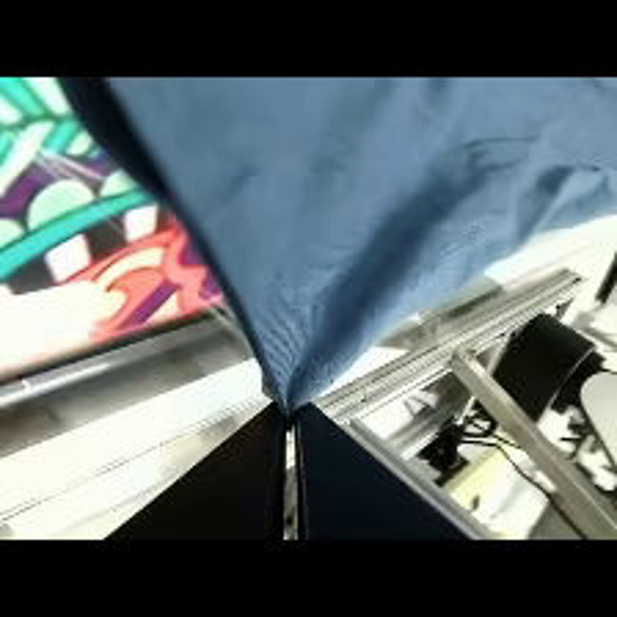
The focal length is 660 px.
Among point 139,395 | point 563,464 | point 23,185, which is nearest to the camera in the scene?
point 23,185

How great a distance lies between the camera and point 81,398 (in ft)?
1.035

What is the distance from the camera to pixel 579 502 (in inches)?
20.19

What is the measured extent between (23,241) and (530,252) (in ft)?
1.827

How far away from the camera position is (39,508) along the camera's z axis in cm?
33.2

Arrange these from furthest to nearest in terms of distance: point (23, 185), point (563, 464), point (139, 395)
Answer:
point (563, 464), point (139, 395), point (23, 185)

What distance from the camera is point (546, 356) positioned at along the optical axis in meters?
0.737

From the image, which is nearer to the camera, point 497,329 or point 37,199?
point 37,199

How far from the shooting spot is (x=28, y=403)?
29.7cm

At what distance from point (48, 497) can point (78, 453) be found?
0.027 metres

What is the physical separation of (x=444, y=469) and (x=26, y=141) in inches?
27.51

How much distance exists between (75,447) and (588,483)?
40.1 centimetres

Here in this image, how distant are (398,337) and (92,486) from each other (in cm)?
31.1

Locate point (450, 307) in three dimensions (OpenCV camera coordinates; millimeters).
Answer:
(156, -12, 636)

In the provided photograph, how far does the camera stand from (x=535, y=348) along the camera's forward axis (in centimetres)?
74.6

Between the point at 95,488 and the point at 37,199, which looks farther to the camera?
the point at 95,488

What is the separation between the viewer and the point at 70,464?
12.95 inches

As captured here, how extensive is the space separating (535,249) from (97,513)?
521 millimetres

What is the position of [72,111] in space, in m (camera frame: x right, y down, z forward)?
(-0.080, -0.077, 0.245)

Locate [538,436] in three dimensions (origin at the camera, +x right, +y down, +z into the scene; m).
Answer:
(0.212, 0.099, 0.559)

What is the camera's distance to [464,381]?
622 millimetres

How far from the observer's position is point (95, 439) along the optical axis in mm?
332

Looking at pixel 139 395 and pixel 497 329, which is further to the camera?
pixel 497 329
